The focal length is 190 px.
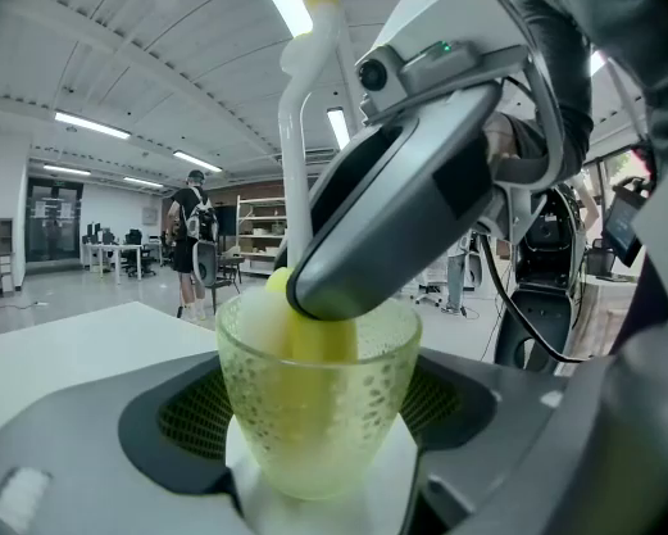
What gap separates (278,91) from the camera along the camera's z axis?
188.3 centimetres

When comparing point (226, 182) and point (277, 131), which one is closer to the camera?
point (277, 131)

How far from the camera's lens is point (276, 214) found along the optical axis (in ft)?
13.643

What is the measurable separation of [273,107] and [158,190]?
4.398 metres

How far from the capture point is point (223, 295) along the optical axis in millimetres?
2690

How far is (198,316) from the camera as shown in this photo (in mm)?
1762

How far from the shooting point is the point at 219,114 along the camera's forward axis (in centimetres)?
199.8

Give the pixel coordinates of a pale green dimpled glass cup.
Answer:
[318, 403]

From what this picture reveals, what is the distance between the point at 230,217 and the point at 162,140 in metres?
2.231

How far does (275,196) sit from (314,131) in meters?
1.811

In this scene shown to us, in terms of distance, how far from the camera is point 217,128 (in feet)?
8.249

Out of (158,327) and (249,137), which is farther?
(249,137)

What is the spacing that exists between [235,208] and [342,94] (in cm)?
337.7

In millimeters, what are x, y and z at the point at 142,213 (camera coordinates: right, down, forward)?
(-5057, -1385, 3623)

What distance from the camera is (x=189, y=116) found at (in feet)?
6.551

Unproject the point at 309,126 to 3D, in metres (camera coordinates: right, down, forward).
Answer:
(-0.380, -2.389, 2.776)

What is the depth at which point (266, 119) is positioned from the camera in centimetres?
249.7

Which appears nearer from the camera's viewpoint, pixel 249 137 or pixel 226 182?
pixel 249 137
